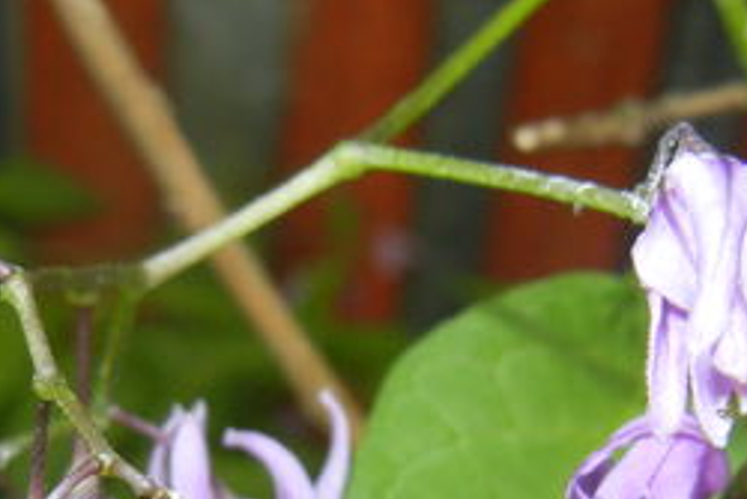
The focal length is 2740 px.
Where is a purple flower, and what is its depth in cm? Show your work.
Position in the image: (703, 288)
Endpoints: (706, 437), (712, 150)
Apparent size = sqrt((712 - 706)^2 + (437 - 150)^2) = 287 px
True size ≈ 1.2 cm
Distance from the camera = focal length * true size / apparent size = 2740 * 1.2 / 287 = 11.5 cm
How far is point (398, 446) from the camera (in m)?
0.130
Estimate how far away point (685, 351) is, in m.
0.120
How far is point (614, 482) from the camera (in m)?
0.119
